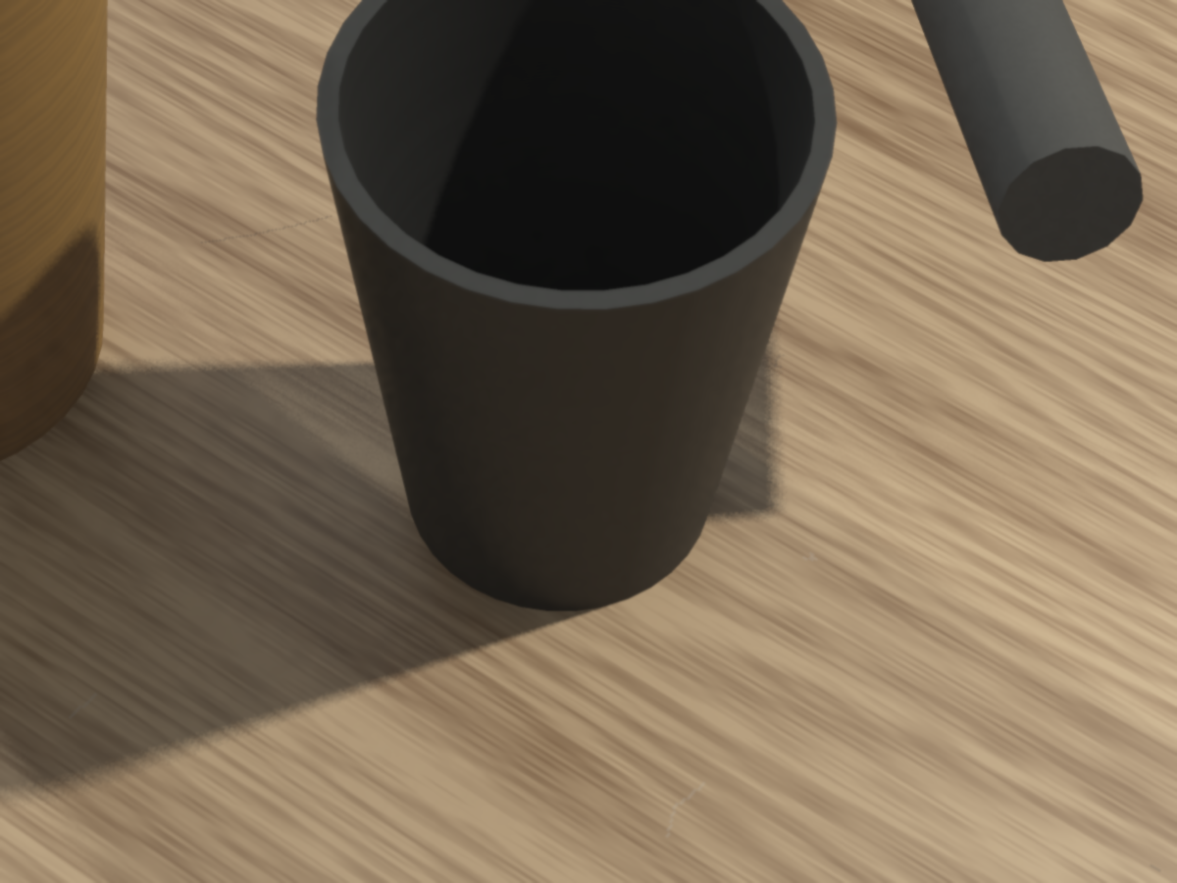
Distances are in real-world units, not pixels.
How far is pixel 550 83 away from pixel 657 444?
0.061 m

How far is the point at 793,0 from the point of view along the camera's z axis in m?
0.524

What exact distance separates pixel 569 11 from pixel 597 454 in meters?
0.067

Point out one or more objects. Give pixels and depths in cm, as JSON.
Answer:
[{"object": "cup", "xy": [570, 193], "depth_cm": 44.0}]

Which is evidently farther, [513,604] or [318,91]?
[513,604]

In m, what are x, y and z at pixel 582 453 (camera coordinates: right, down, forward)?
(-0.001, 0.002, 0.398)

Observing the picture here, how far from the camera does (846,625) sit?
1.459 feet

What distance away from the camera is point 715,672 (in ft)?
1.440

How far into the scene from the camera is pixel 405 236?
37.0 centimetres

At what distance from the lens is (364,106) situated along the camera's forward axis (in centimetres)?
39.8

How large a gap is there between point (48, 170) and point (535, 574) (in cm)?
9.6

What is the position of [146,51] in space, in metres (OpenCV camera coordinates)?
(-0.080, -0.071, 0.511)

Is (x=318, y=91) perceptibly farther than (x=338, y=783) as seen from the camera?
No

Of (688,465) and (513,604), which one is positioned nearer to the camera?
(688,465)

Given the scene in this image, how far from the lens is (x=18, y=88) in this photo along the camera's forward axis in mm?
384

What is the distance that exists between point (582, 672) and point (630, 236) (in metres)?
0.069

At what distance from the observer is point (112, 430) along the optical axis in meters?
0.462

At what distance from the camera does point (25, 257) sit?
41.6cm
